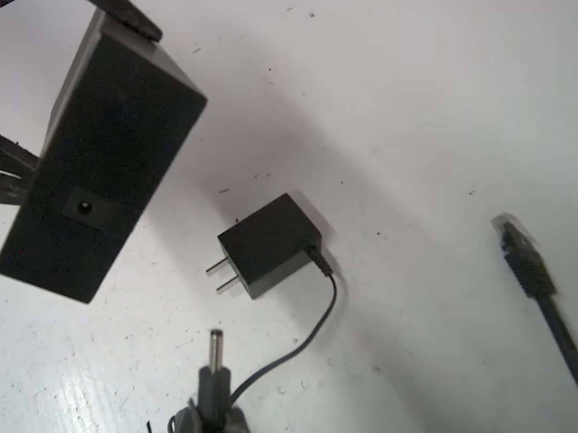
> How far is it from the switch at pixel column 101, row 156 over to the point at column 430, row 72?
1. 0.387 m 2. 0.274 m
2.
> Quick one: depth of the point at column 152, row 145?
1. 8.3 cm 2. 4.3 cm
1.
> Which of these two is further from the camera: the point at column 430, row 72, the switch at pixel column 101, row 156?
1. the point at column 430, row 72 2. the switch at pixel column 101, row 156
1.
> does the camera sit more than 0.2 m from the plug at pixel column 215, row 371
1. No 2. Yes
1.
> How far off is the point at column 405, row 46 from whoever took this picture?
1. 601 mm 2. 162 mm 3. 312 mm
3.
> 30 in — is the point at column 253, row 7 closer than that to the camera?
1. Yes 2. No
1.
